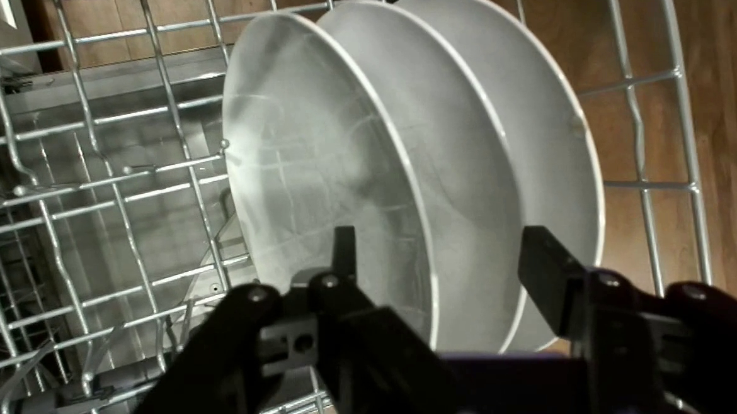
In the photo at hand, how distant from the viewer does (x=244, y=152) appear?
284 millimetres

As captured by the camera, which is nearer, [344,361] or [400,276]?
[344,361]

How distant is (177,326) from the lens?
0.322m

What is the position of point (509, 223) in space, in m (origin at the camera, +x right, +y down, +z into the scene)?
(0.053, 0.006, 0.174)

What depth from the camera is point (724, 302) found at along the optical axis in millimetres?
116

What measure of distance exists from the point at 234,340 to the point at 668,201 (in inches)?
51.41

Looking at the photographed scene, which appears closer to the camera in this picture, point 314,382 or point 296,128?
point 296,128

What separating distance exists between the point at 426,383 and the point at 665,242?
130.1cm

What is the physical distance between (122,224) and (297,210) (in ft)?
1.735

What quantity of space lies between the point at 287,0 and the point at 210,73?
30.6cm

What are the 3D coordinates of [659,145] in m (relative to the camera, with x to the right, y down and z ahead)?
(0.704, -0.150, 1.136)

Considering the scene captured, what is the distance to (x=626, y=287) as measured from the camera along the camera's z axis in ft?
0.403

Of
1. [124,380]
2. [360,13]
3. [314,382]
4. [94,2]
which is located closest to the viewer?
[360,13]

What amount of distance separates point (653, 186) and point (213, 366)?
25.5 cm

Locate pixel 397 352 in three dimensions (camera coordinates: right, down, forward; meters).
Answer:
(0.005, 0.028, 0.089)

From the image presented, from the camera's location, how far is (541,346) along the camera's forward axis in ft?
0.726

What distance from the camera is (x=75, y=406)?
0.262 metres

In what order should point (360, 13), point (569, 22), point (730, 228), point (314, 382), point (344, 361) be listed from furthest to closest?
1. point (730, 228)
2. point (569, 22)
3. point (314, 382)
4. point (360, 13)
5. point (344, 361)

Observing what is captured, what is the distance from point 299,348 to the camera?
0.116 meters

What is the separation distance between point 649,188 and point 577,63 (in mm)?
894

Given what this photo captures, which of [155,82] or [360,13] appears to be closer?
[360,13]

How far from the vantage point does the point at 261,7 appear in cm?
89.0

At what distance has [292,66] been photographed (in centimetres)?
20.2
